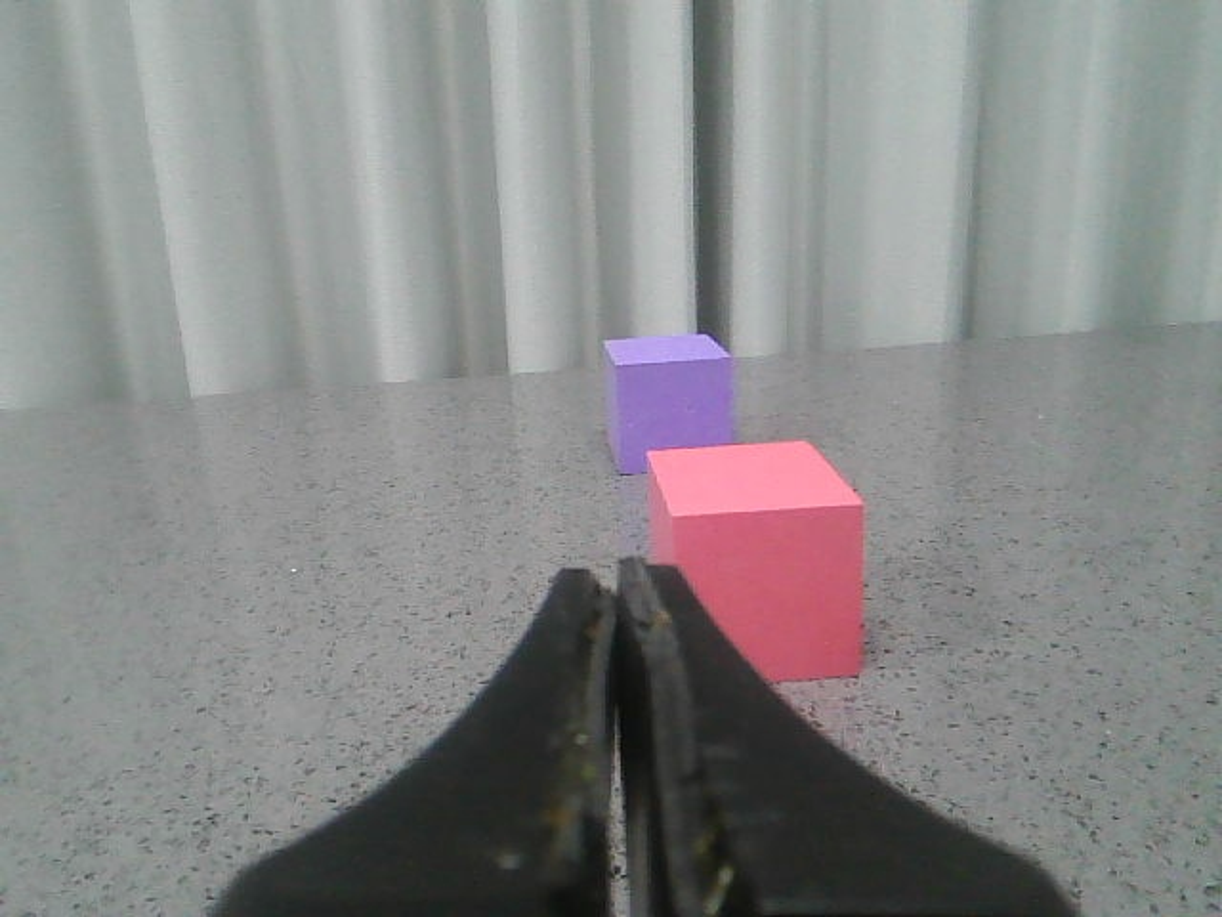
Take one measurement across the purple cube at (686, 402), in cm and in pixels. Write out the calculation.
Actual span ≈ 6.5 cm
Edges: (608, 407), (732, 400)
Apparent span = √((732 − 608)² + (407 − 400)²) = 124 px
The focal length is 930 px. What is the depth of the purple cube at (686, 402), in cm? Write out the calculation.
Depth = focal length × actual span / apparent span = 930 × 6.5 / 124 = 48.8 cm
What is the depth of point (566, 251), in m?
0.708
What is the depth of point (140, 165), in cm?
66.0
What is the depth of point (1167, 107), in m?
0.753
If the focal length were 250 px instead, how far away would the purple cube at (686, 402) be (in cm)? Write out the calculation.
Depth = focal length × actual span / apparent span = 250 × 6.5 / 124 = 13.1 cm
